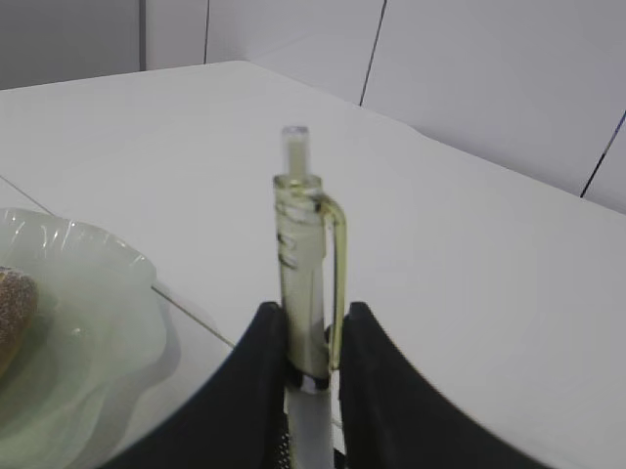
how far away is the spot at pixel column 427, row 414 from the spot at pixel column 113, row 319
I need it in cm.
28.9
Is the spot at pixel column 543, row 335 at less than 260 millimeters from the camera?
No.
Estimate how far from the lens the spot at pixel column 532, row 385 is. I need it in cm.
37.2
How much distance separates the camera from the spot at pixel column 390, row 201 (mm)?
594
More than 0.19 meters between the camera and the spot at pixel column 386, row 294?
Yes.
